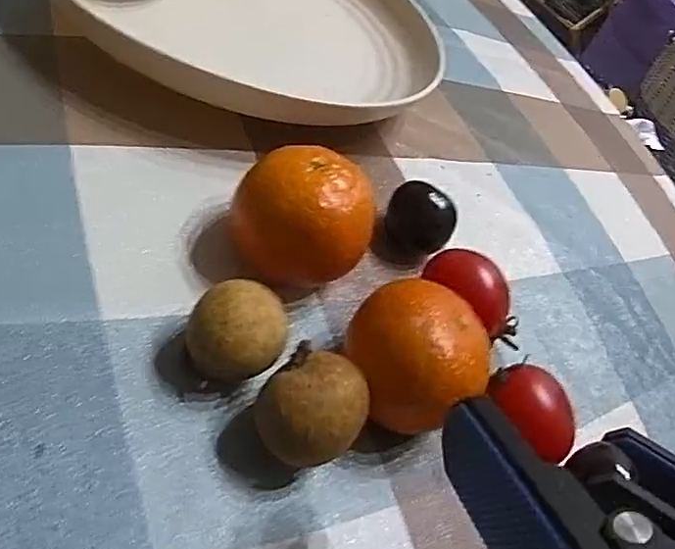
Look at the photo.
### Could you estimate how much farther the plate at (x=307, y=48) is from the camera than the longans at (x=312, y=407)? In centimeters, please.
14 centimetres

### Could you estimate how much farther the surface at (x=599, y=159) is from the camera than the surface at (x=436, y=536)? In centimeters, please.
21 centimetres

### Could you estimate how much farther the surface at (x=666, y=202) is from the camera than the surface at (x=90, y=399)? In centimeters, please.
25 centimetres

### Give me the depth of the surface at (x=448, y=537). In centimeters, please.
16 centimetres

